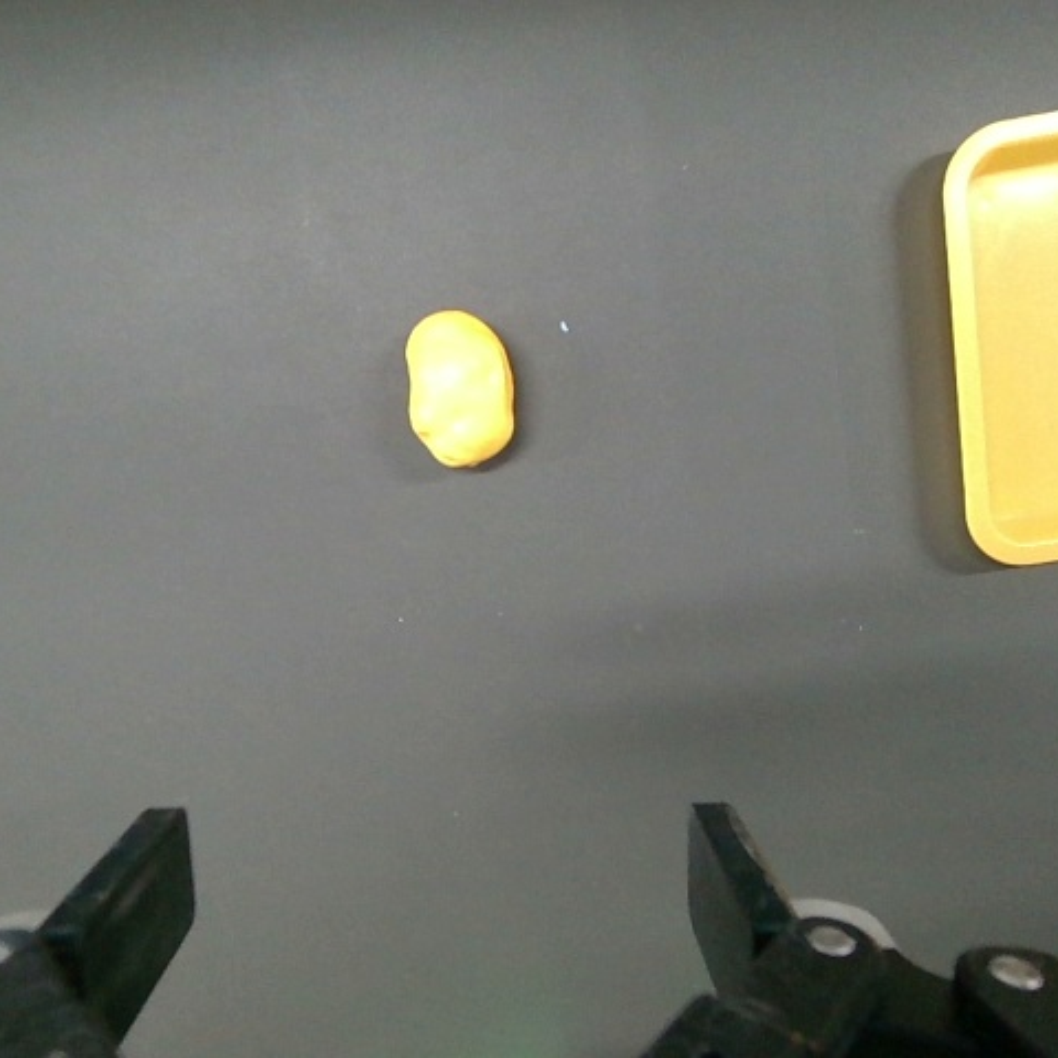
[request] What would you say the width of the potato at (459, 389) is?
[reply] Approximately 64 millimetres
